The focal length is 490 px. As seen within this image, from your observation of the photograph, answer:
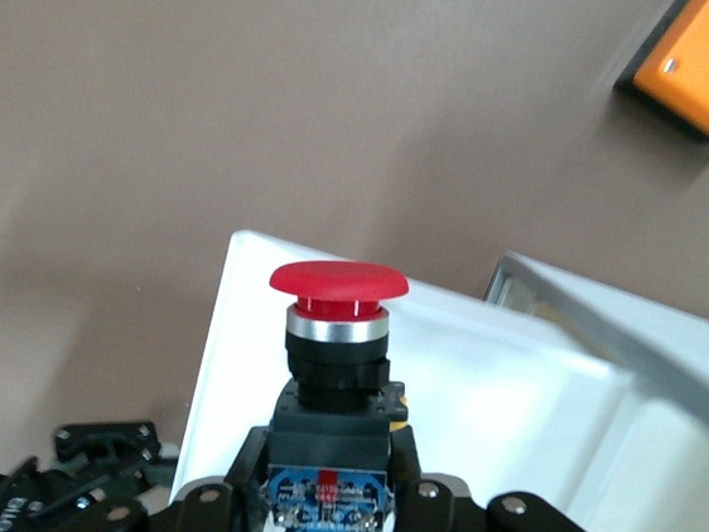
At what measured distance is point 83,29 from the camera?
0.372 meters

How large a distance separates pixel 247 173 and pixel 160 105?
8.4cm

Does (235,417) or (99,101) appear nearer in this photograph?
(235,417)

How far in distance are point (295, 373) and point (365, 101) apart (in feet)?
0.887

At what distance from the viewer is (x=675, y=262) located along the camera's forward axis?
0.360m

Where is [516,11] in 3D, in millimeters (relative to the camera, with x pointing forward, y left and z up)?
(338, -113, 177)

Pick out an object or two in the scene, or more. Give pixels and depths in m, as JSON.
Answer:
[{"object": "red button", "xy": [333, 396], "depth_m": 0.137}]

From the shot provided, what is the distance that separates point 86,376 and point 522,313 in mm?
374

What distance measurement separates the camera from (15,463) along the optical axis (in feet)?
1.519

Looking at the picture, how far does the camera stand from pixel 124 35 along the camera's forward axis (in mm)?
370

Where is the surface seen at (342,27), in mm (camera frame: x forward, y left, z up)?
(353, 8, 172)

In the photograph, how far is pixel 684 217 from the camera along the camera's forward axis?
1.155ft

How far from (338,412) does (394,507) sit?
32 mm

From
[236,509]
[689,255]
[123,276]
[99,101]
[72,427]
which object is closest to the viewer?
[236,509]

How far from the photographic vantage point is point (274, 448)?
0.134 m

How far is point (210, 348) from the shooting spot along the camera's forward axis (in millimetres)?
241

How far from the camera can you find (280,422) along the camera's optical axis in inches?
5.30

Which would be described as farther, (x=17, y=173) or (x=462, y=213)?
(x=17, y=173)
